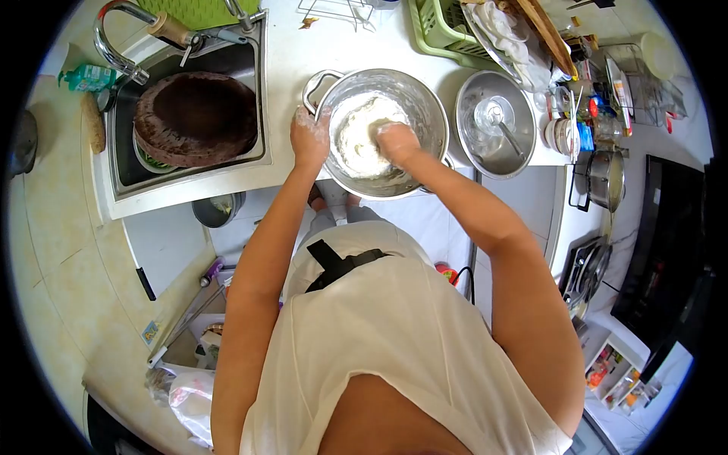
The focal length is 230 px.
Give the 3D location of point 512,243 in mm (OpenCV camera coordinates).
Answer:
(194, 38, 260)

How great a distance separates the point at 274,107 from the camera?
47.5 centimetres

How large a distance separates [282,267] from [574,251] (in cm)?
122.3

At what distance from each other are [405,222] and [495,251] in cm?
116.6

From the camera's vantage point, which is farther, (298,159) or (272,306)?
(298,159)

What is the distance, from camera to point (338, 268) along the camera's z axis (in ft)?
1.201

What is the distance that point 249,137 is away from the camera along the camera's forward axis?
1.704ft

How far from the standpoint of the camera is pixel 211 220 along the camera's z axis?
4.104 ft

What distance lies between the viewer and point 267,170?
52.3cm

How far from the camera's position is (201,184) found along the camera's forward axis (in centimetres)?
49.7

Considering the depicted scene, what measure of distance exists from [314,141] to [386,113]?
19.8 centimetres

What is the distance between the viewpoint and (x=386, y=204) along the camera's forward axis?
1413 mm

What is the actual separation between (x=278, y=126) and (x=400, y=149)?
30.0cm

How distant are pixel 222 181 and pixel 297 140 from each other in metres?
0.291

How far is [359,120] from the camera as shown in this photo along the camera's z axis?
1.506ft

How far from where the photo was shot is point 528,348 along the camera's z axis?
0.504 ft

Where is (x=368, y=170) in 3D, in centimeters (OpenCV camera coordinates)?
(1.0, -10.6, 54.0)

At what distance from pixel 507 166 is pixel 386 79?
0.457 metres

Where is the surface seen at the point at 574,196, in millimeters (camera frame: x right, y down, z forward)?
(888, -78, 682)

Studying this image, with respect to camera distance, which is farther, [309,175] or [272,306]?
[309,175]
